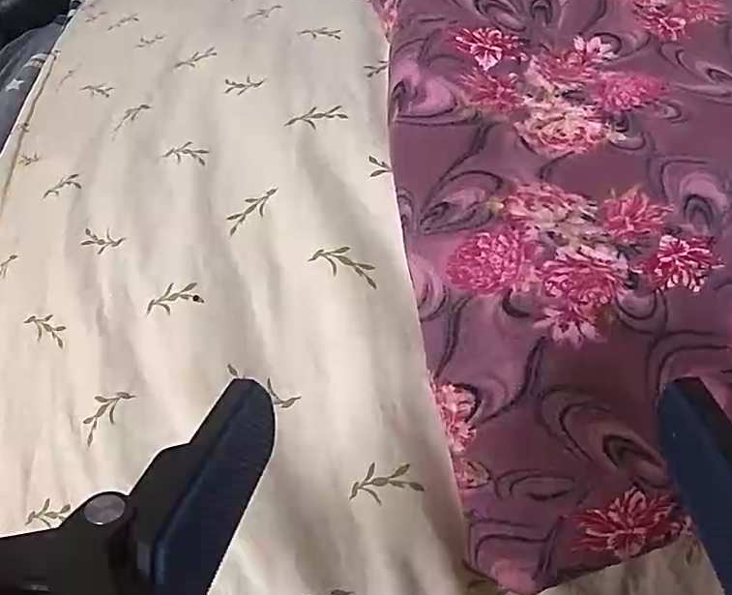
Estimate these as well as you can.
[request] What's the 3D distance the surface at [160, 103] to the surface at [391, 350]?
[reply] 18.4 centimetres
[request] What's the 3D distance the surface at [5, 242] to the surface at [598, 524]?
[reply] 26.6 centimetres
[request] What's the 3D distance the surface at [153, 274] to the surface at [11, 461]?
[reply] 9.6 centimetres
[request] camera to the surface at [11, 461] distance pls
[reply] 19.5 centimetres
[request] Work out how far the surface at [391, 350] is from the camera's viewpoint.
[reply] 19.1 centimetres
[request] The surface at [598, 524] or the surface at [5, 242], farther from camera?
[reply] The surface at [5, 242]
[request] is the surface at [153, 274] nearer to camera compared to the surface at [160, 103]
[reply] Yes
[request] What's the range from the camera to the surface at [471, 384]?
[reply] 15.1 centimetres
